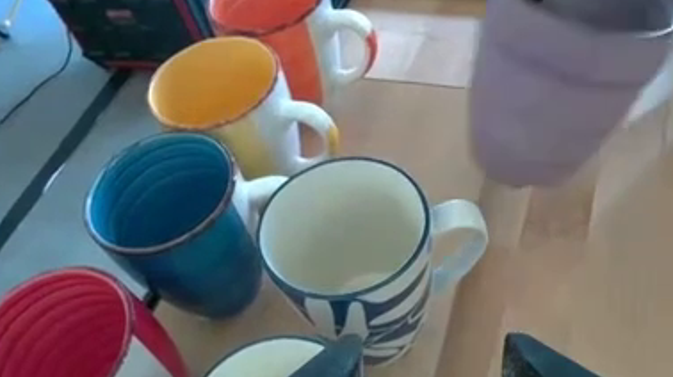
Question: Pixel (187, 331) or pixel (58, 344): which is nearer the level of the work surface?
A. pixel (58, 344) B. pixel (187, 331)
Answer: B

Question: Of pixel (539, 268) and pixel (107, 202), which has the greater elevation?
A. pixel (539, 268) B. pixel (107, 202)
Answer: B

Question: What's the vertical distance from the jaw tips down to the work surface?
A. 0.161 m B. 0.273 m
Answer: B

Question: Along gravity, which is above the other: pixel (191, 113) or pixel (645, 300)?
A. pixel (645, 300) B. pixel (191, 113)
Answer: B

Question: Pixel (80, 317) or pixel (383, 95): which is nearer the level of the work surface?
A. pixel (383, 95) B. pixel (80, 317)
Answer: A

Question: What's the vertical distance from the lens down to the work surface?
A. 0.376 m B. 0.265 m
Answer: A

